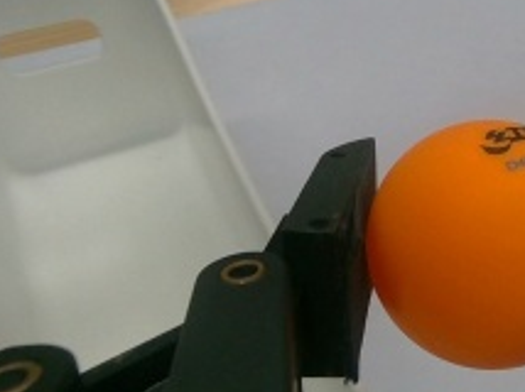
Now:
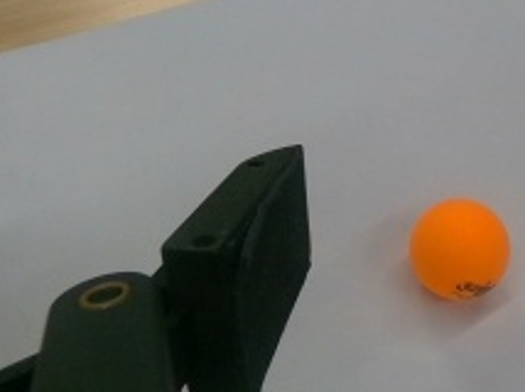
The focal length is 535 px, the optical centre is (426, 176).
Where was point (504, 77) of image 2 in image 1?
out of view
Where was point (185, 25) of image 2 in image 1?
out of view
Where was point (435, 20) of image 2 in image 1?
out of view
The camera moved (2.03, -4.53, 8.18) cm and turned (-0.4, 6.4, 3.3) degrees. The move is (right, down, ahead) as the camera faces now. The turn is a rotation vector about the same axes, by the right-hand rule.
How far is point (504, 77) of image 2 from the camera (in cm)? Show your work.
Same point in image 1: out of view, so can't triangulate
Depth ≈ 31.7 cm
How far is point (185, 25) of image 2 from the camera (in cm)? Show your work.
Same point in image 1: out of view, so can't triangulate
Depth ≈ 30.1 cm
